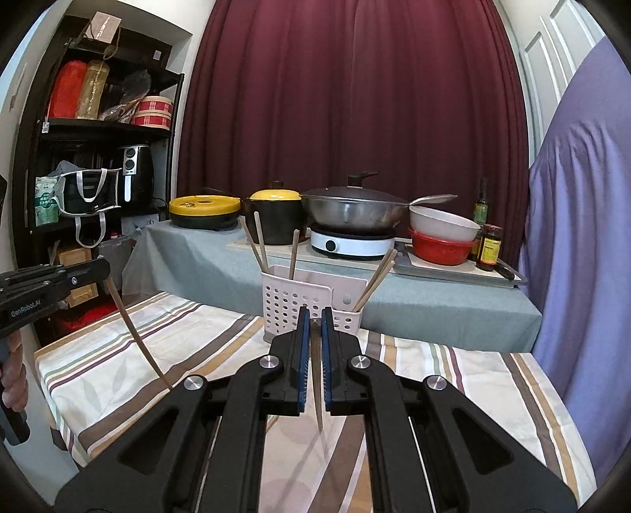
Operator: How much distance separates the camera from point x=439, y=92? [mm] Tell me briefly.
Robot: Point x=439, y=92 sits about 785 mm away.
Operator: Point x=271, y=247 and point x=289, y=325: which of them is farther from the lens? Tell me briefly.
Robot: Point x=271, y=247, it's more distant.
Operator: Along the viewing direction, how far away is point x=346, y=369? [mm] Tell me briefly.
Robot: Point x=346, y=369 sits about 79 mm away.
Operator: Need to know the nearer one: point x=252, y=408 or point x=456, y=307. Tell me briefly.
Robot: Point x=252, y=408 is nearer the lens.
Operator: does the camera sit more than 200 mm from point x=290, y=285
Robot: Yes
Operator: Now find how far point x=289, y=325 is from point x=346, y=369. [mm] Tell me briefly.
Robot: The distance is about 368 mm.
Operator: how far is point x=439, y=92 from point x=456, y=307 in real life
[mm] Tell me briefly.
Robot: Roughly 907 mm in a straight line.
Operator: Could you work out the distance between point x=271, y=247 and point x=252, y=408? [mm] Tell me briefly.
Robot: roughly 711 mm
